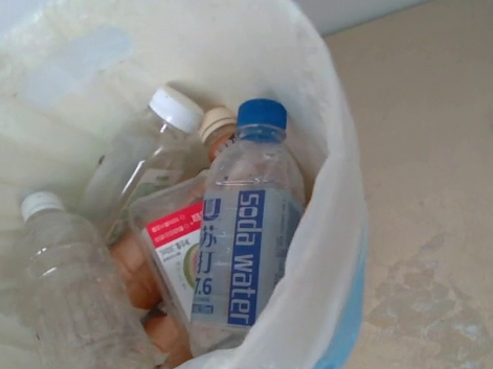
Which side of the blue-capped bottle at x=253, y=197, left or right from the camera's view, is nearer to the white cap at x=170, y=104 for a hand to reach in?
left
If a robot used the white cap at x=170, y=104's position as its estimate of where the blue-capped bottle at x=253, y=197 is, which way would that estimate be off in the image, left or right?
left
